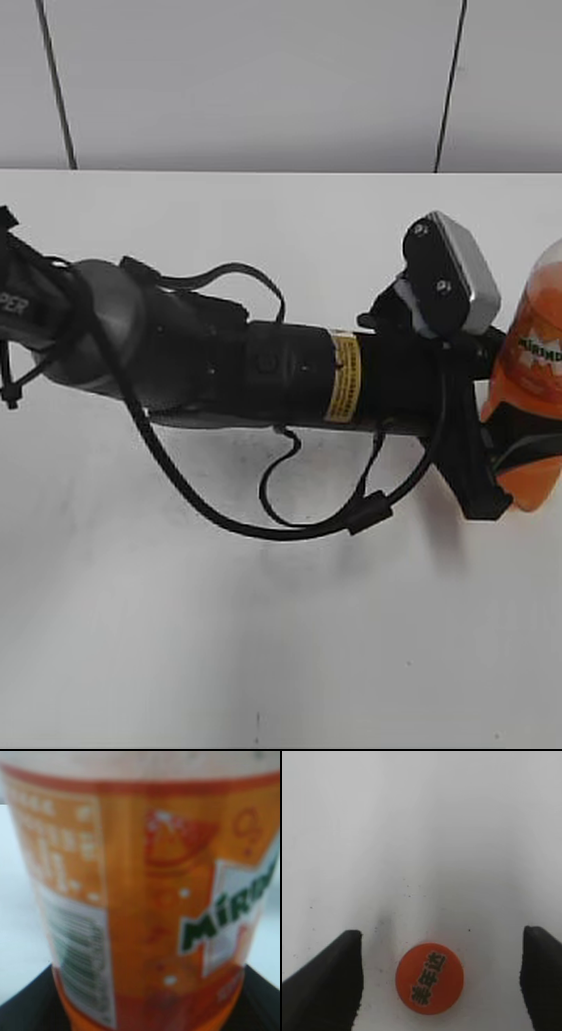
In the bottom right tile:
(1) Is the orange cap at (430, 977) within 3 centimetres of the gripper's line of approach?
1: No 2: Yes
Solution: 2: Yes
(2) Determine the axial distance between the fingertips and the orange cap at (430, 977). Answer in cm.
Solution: 1.0 centimetres
